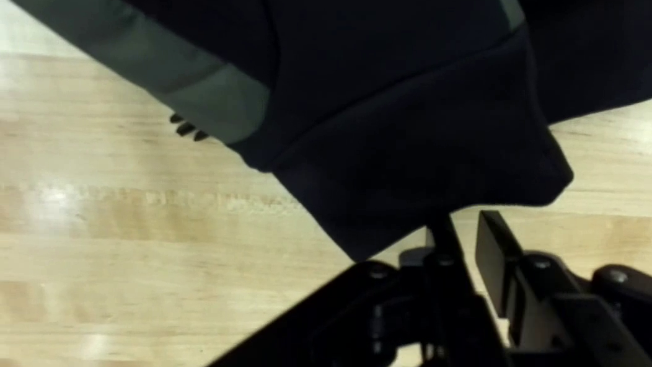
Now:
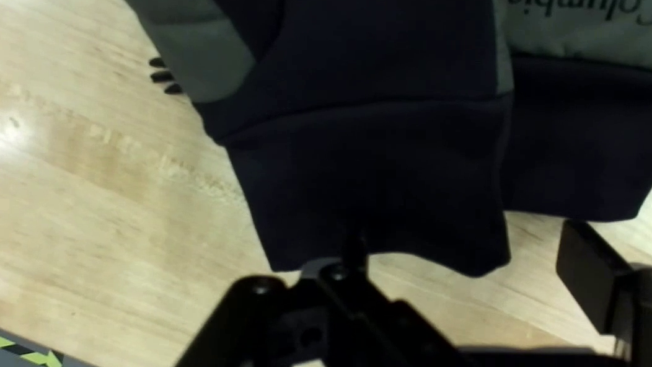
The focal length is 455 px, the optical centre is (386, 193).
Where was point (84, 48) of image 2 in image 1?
[107, 129]
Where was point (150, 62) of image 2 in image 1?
[171, 120]
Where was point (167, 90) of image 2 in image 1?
[195, 138]
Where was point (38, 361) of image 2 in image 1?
out of view
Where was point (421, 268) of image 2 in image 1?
hidden
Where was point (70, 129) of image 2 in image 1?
[129, 204]
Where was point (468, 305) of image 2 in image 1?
[541, 220]
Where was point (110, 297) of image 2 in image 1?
[225, 327]
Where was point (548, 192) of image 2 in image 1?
[587, 92]
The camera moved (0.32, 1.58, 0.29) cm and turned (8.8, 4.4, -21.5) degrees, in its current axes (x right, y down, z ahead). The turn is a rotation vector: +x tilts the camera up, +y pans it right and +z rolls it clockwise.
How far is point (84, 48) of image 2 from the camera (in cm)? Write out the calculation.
Match in image 1: (107, 129)
Lens distortion: small
With the camera's turn undone = (107, 129) rotated by (-8.8, -4.4, 21.5) degrees = (98, 90)
Parallax in y = 90 - 48 = 42 px
Pixels from centre = 90 - 193 = -103 px
Depth = (focal length · move down - pixels from centre · move ahead) / parallax = (455 · 1.58 - (-103) · 0.29) / 42 = (718.9 - (-29.87)) / 42 = 748.77 / 42 = 17.8 cm
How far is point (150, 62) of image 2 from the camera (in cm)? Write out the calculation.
Match in image 1: (171, 120)
Lens distortion: small
With the camera's turn undone = (171, 120) rotated by (-8.8, -4.4, 21.5) degrees = (164, 107)
Parallax in y = 107 - 62 = 45 px
Pixels from centre = 107 - 193 = -86 px
Depth = (focal length · move down - pixels from centre · move ahead) / parallax = (455 · 1.58 - (-86) · 0.29) / 45 = (718.9 - (-24.94)) / 45 = 743.84 / 45 = 16.5 cm
